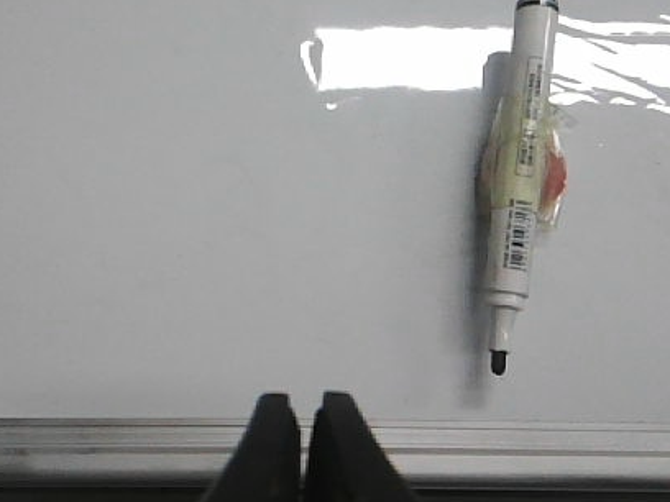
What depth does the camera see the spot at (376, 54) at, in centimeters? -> Depth: 30.9 centimeters.
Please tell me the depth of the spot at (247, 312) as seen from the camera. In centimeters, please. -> Estimated at 28.1 centimeters.
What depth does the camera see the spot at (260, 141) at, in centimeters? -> The depth is 29.7 centimeters.
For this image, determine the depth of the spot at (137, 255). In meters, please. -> Estimated at 0.283 meters.
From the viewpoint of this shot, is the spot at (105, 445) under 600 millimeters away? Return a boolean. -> True
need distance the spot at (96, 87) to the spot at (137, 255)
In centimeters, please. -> Somewhere around 6.6 centimeters.
